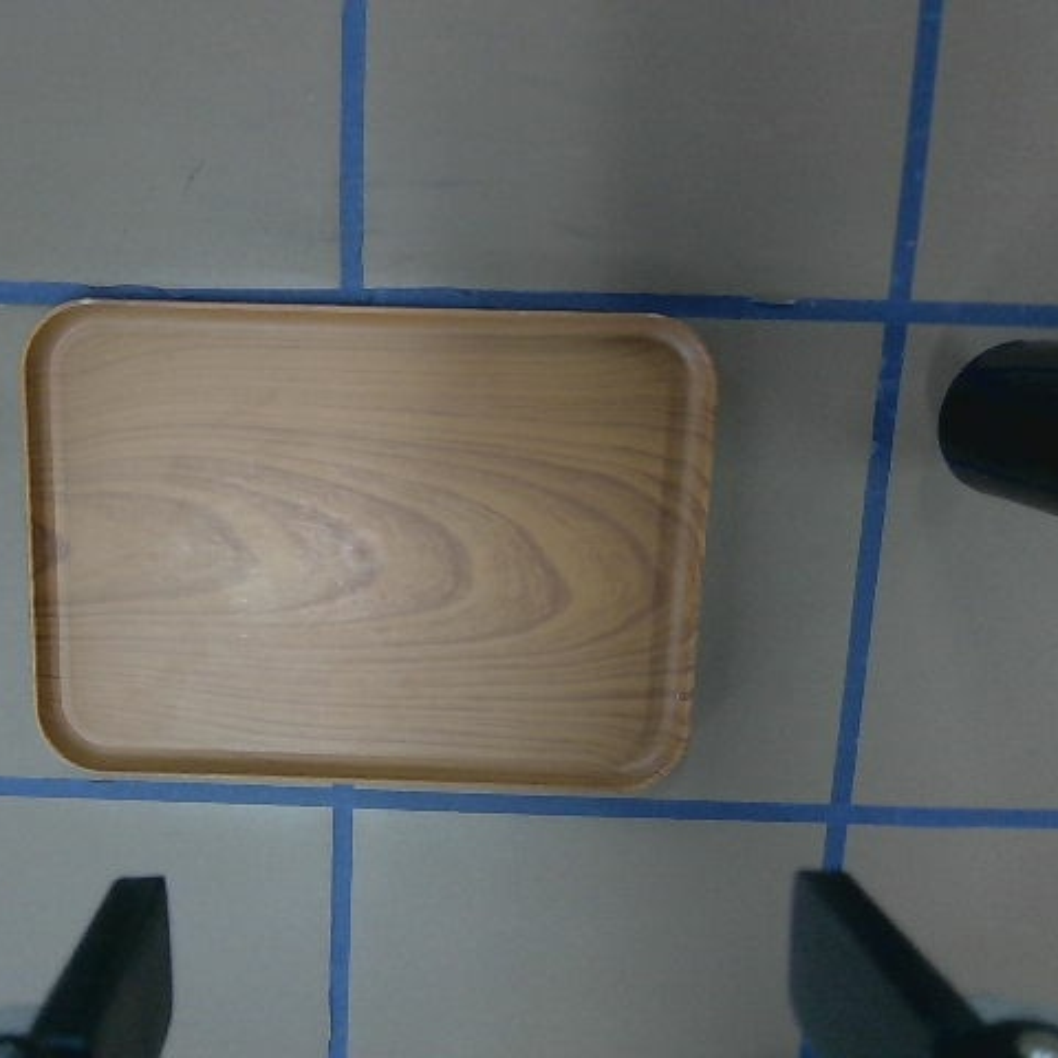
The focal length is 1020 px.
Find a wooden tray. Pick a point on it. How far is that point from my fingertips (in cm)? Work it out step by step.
Where the fingertips would meet: pixel (472, 898), depth: about 16.0 cm
Wooden tray: pixel (371, 545), depth: about 47.6 cm
Ahead = object depth - fingertip depth = 47.6 - 16.0 = 31.6 cm
Right of the fingertips: about -2.4 cm
Down from the fingertips: about -5.0 cm
Total distance = sqrt(ahead^2 + right^2 + down^2) = sqrt(31.6^2 + (-2.4)^2 + (-5.0)^2) = 32.1 cm
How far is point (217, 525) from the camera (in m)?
0.475
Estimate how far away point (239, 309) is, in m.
0.457
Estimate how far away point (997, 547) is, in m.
0.473
